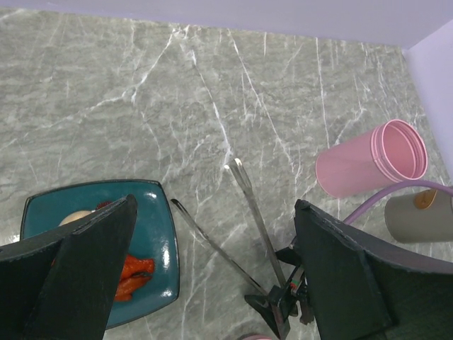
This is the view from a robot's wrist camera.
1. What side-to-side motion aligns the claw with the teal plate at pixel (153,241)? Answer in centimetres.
left: 9.8 centimetres
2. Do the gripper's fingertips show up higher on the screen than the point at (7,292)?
yes
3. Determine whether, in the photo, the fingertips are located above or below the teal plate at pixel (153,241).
above
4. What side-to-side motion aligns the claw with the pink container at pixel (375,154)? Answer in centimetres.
right: 23.9 centimetres
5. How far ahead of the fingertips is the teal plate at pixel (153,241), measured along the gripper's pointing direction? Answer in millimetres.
roughly 91 millimetres
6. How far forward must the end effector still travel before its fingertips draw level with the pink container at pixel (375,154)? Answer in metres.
roughly 0.219 metres
